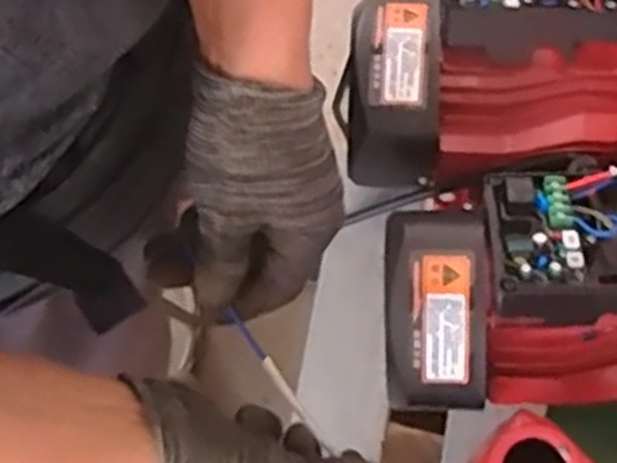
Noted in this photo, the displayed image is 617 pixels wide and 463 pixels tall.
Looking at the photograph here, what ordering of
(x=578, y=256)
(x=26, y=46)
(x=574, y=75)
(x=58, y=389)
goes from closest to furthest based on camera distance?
(x=26, y=46) < (x=58, y=389) < (x=578, y=256) < (x=574, y=75)

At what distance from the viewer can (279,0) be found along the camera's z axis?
394 mm

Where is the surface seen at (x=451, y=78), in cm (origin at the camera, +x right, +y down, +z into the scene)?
(8.6, -9.2, 52.5)

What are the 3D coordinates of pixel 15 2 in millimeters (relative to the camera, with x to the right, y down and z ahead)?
(-100, -79, 312)

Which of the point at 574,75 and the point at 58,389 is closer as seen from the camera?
the point at 58,389

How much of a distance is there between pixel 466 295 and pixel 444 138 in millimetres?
113

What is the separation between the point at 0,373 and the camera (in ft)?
1.270

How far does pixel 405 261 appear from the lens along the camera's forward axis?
470mm

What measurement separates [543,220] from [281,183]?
0.153m

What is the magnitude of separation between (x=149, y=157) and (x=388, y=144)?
5.63 inches

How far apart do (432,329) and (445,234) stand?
0.170 feet

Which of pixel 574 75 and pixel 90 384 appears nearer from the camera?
pixel 90 384

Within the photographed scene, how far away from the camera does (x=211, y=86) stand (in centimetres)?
40.7

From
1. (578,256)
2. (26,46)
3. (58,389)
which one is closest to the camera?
(26,46)

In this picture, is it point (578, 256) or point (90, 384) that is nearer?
point (90, 384)

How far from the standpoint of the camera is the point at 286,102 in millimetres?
399

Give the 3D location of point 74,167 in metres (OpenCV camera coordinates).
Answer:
(-0.113, -0.032, 0.440)

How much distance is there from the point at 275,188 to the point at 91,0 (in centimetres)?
11.5

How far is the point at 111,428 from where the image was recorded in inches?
15.42

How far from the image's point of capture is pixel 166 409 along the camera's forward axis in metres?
0.408

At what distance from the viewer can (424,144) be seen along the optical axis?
529 mm

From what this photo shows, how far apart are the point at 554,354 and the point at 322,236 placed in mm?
143

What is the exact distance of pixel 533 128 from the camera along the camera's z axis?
0.520 meters
